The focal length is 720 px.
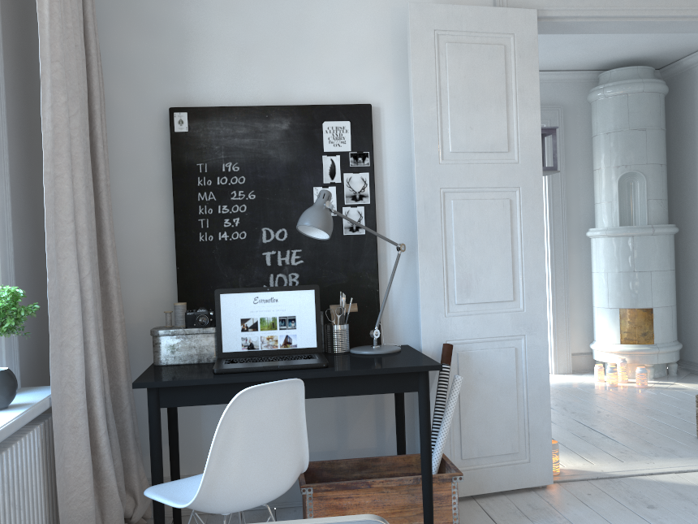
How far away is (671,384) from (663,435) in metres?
1.74

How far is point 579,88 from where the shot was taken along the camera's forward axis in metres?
6.81

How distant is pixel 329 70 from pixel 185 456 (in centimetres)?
197

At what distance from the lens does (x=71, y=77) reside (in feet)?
8.73

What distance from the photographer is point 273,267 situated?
3389 millimetres

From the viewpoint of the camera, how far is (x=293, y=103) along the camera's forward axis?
11.3 ft

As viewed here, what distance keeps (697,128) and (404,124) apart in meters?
4.07

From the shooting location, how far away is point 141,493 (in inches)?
122

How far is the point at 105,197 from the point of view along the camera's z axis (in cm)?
305

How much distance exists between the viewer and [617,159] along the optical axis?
635 centimetres

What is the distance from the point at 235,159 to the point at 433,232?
99 centimetres

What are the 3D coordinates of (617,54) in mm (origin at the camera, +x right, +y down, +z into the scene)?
(2299, -1774, 6223)

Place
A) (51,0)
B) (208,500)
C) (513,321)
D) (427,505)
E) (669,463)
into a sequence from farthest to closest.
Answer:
(669,463), (513,321), (427,505), (51,0), (208,500)

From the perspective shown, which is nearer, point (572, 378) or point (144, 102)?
point (144, 102)

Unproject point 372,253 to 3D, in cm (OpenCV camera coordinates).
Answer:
(11, -4, 345)

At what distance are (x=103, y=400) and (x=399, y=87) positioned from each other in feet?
6.48

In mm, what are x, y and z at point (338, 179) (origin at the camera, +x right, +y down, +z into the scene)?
(-48, -393, 3426)

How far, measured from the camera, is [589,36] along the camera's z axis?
563 cm

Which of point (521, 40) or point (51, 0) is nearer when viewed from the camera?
point (51, 0)

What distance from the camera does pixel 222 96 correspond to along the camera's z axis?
342cm

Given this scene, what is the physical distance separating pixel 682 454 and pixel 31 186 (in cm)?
364

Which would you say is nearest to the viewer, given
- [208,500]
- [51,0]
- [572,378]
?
[208,500]

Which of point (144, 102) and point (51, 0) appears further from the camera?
point (144, 102)
